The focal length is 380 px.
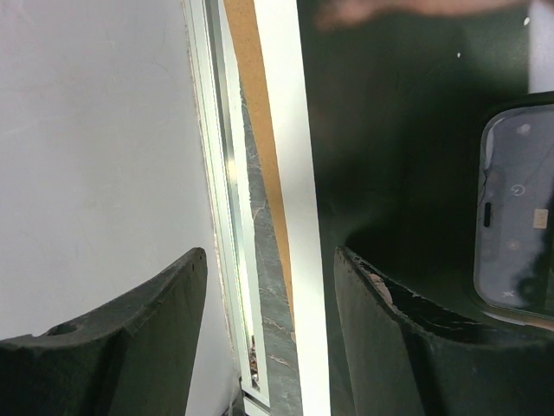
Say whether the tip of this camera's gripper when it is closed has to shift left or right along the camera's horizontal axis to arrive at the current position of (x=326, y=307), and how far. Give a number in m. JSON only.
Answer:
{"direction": "right", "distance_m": 0.025}

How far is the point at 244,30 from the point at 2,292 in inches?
6.52

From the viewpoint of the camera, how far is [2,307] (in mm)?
179

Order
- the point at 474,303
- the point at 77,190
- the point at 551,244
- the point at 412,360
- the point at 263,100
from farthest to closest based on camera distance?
1. the point at 77,190
2. the point at 263,100
3. the point at 474,303
4. the point at 551,244
5. the point at 412,360

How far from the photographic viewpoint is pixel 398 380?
76mm

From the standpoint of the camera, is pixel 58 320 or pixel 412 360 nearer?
pixel 412 360

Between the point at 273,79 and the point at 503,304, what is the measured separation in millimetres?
110

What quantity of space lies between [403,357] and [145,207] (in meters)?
0.194

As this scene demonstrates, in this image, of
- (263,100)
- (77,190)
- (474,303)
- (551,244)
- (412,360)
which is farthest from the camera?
(77,190)

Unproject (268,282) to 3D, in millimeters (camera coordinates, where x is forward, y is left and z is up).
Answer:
(192, 4, -38)

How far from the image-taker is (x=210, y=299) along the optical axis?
0.305 metres

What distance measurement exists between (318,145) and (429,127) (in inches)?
1.60

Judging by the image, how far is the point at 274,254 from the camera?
0.180 m

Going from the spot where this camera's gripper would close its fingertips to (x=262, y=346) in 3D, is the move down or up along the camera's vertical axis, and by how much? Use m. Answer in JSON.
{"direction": "down", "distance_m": 0.067}

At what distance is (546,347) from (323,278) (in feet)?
0.415

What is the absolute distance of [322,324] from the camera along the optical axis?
6.93 inches

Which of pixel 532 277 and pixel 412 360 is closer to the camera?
pixel 412 360

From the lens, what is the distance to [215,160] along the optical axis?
0.242 m

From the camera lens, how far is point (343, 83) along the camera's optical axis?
0.410 ft

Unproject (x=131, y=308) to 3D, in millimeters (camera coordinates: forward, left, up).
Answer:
(87, 34, -23)

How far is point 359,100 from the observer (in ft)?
0.405

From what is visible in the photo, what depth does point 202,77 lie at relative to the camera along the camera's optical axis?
0.217 meters

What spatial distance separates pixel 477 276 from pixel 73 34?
20.3cm

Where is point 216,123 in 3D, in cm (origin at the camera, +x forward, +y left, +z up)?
(19.9, 3.2, 4.5)

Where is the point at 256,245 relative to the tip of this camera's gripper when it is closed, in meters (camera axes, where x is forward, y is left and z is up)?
(0.038, 0.007, 0.000)

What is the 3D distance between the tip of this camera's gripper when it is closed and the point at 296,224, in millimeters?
21

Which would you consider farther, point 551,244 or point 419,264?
point 419,264
